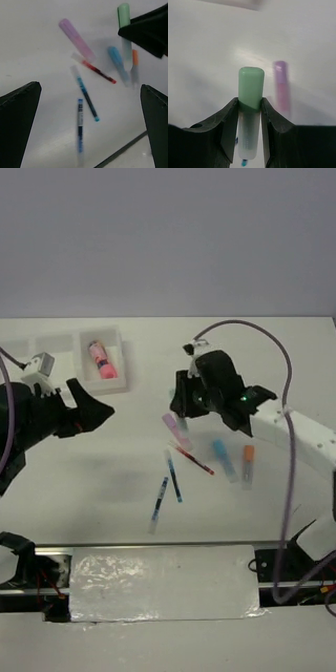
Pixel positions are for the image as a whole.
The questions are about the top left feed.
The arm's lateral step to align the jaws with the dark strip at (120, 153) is 6.5 cm to the right.
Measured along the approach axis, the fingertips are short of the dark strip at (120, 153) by 4.5 cm.
